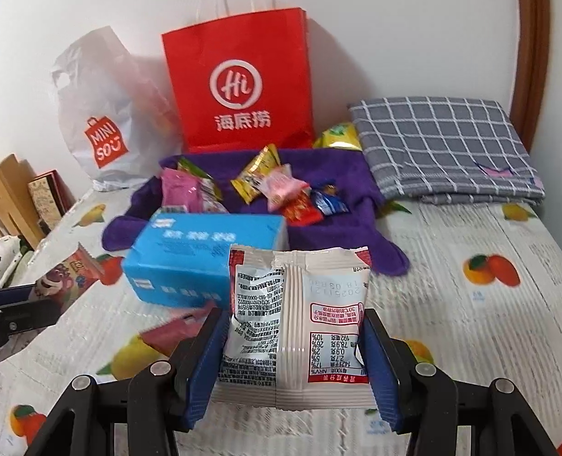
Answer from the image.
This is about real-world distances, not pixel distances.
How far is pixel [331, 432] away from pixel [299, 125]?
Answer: 42.2 cm
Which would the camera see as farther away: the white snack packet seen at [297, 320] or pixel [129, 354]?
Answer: Pixel [129, 354], by depth.
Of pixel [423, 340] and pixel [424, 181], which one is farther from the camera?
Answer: Pixel [424, 181] is more distant.
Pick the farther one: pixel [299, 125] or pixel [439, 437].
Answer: The farther one is pixel [299, 125].
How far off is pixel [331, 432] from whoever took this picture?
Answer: Approximately 16.1 cm.
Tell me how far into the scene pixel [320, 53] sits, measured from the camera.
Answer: Estimated at 45.3 cm.
